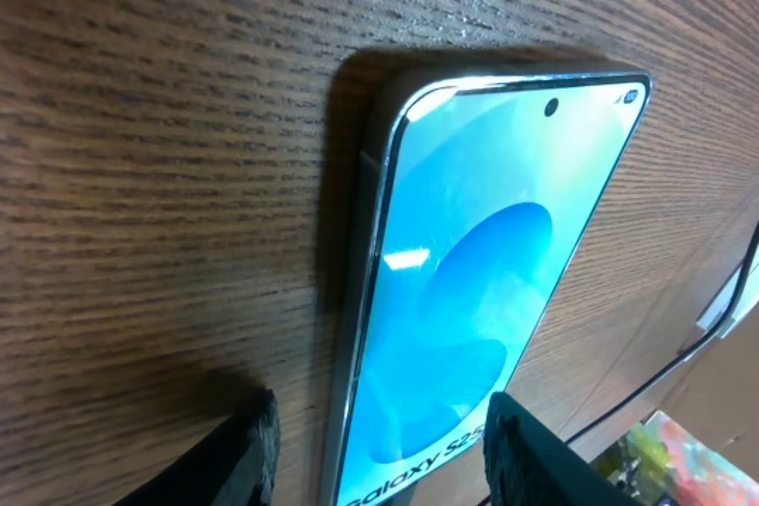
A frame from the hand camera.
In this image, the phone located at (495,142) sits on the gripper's right.
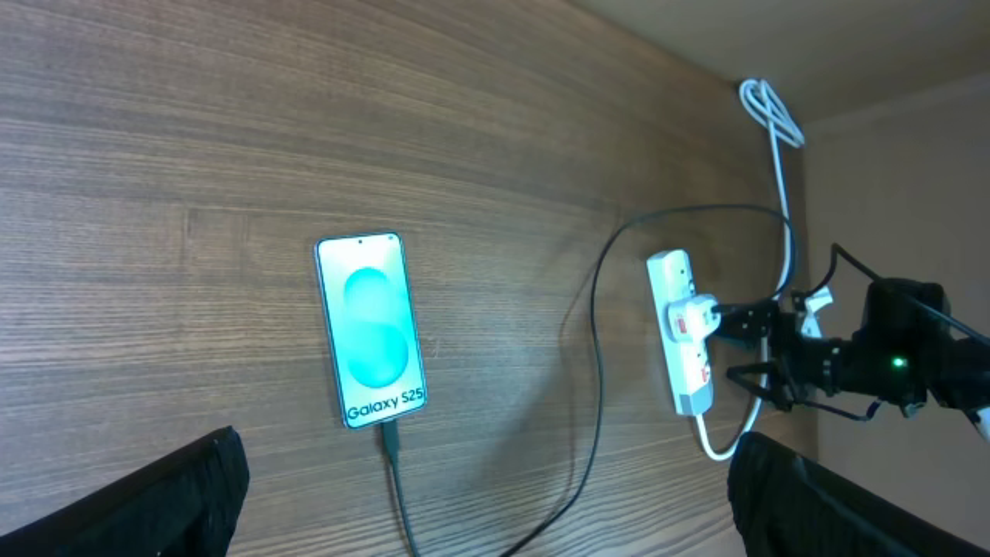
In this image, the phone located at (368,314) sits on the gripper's left.
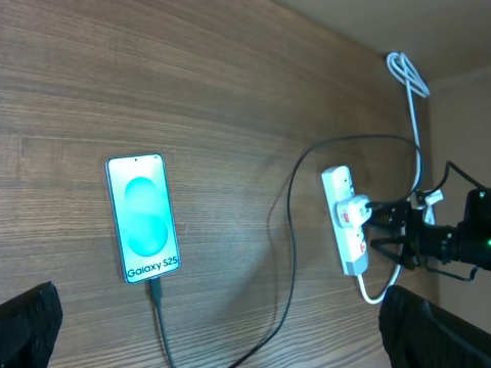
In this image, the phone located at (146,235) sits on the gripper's left.
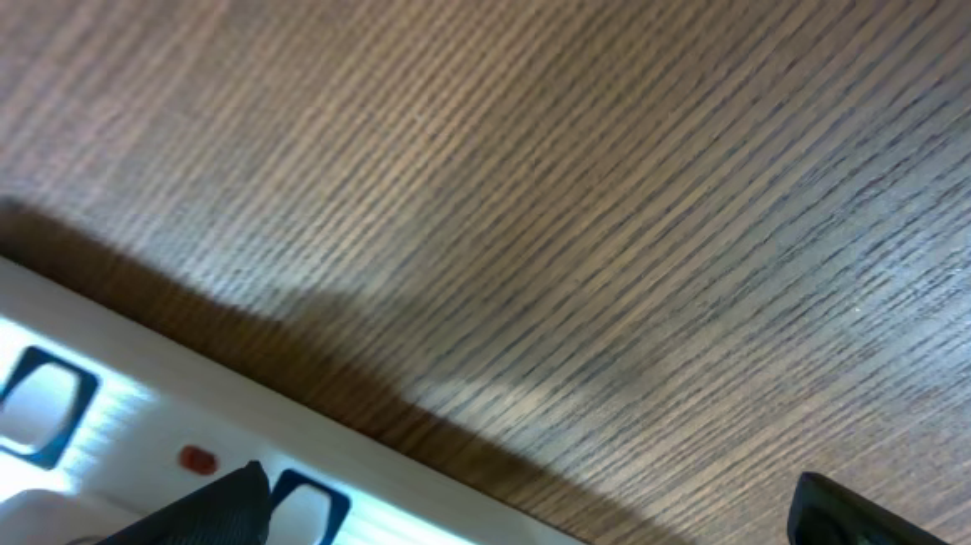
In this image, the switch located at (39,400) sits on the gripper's left.
